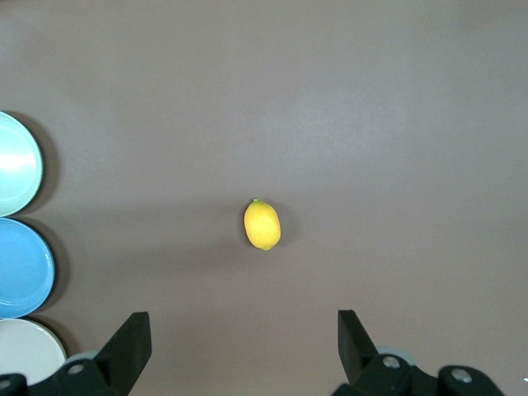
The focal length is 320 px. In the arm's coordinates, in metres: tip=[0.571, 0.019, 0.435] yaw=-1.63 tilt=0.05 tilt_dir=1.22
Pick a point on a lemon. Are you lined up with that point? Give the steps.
Lemon: pixel (261, 219)
Where the gripper would land: (268, 209)
Error right in the image ≈ -0.012 m
Error up in the image ≈ -0.015 m
Image right, in the arm's axes = (cos(yaw), sin(yaw)) = (cos(-1.63), sin(-1.63)) = (-0.059, -0.998)
Image up, in the arm's axes = (-sin(yaw), cos(yaw)) = (0.998, -0.059)
Move = error right × image right + error up × image up = -0.012 × (-0.059, -0.998) + (-0.015) × (0.998, -0.059) = (-0.014, 0.013) m
Target = tip + move = (0.571, 0.019) + (-0.014, 0.013) = (0.557, 0.032) m
Distance to move = √((-0.014)² + 0.013²) = 0.019 m
Lined up (within 0.02 m)? 0.019 < 0.02, so yes
